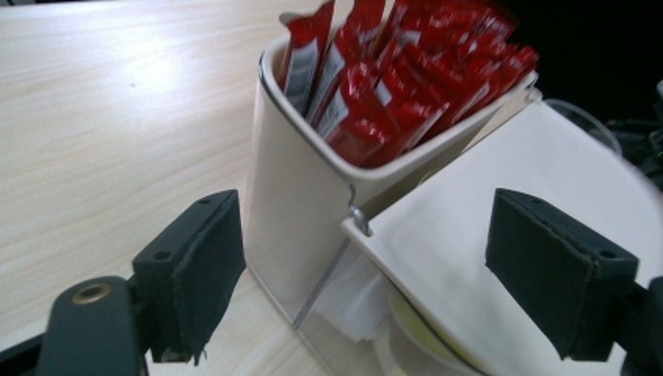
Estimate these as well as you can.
1. what depth is point x=57, y=54 at
281 millimetres.
2. Depth of point x=30, y=157 from the viewer?
221 millimetres.
3. Guess how far point x=215, y=151 is from the lens.
267 millimetres.
4. Find the depth of point x=585, y=340.
67 millimetres.
5. Out of point x=608, y=270 and point x=159, y=220, which is closer in?
Point x=608, y=270.
6. Camera distance of point x=536, y=356?
102 millimetres.
7. Calculate the distance from point x=57, y=54 to point x=536, y=356.
377 millimetres.
